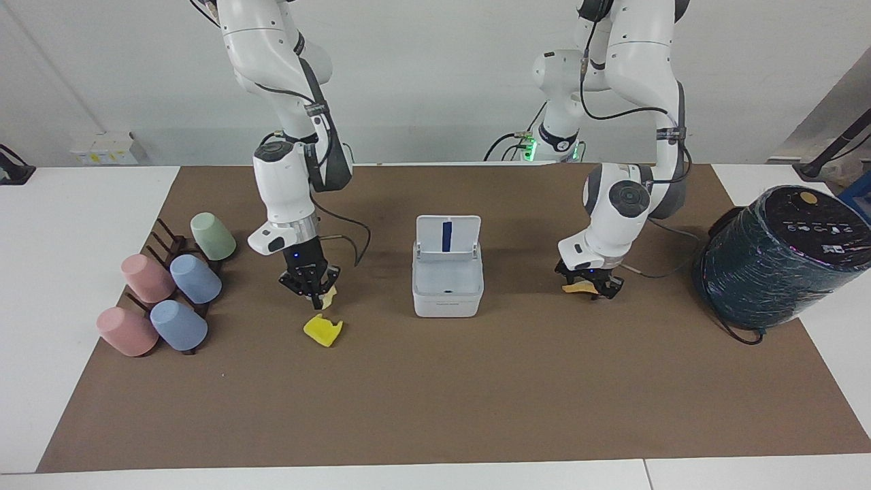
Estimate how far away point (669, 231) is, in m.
1.117
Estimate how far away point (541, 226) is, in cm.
111.3
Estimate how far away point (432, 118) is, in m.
1.889
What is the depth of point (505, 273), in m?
1.027
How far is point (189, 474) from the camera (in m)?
0.764
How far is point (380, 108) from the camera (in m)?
1.827
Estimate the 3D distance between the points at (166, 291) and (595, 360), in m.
0.959
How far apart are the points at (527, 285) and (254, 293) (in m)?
0.646
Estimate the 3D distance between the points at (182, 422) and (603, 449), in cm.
81.2
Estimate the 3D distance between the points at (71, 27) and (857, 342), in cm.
251.2
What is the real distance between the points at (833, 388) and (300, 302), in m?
1.168
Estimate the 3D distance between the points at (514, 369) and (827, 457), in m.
0.612
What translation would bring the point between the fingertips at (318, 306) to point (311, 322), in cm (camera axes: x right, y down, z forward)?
-1.7, 3.6, 0.1
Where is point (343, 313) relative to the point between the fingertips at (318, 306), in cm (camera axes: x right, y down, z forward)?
4.7, 2.1, 3.6
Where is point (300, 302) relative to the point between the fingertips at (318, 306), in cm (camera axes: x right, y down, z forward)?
-5.6, -0.2, 5.0
